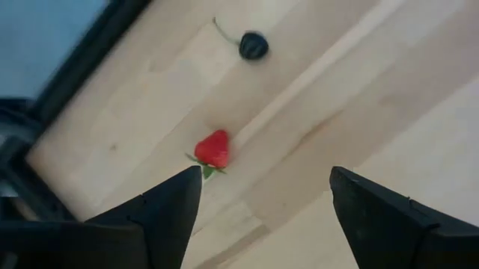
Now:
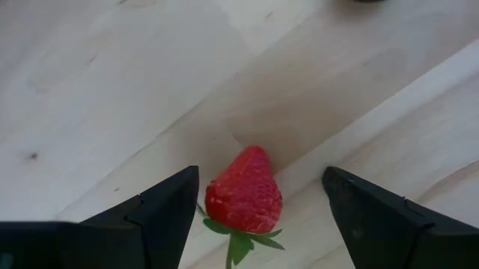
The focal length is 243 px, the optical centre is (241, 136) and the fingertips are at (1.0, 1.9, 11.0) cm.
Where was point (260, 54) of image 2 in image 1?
[214, 85]
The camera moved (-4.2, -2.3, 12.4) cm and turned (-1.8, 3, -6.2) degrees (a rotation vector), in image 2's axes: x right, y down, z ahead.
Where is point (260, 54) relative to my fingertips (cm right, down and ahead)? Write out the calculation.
Match in image 1: (214, 85)
Lens distortion: small
With the camera's turn undone = (214, 85) rotated by (1.8, -3, 6.2) degrees = (207, 73)
Disparity in x = 207 − 260 = -53 px
Pixels from centre = 207 − 241 = -34 px
Depth = (focal length × move right − pixels from centre × move ahead) / disparity = (243 × (-4.2) − (-34) × 12.4) / (-53) = (-1020.6 − (-421.6)) / (-53) = -599 / (-53) = 11.3 cm
Right of the camera = (x − centre x) × depth / focal length = (260 − 241) × 11.3 / 243 = 0.9 cm
Down from the camera = (y − centre y) × depth / focal length = (54 − 136) × 11.3 / 243 = -3.8 cm
Offset = (right, down, depth) − fingertips = (0.9, -3.8, 11.3) − (1.0, 1.9, 11.0) = (-0.1, -5.7, 0.3) cm
Would the fingertips close on that exact spot? no
